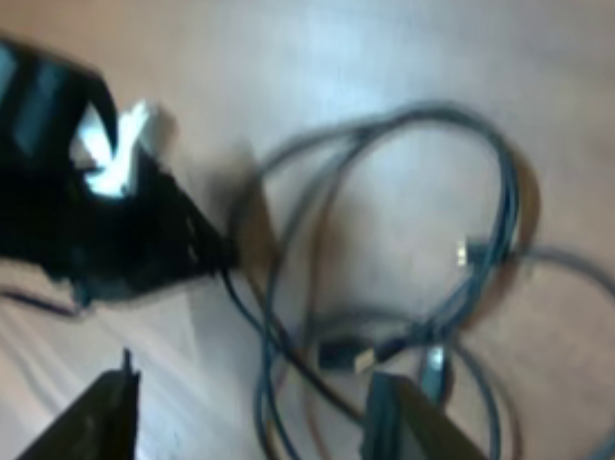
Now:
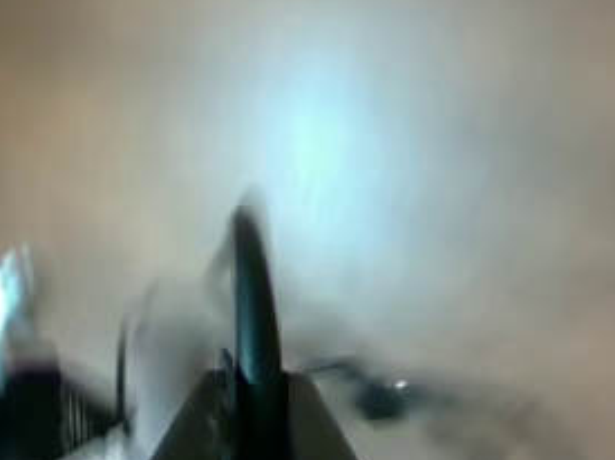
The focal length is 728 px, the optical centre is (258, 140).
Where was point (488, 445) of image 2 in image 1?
[500, 289]
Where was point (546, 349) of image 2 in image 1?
[564, 195]
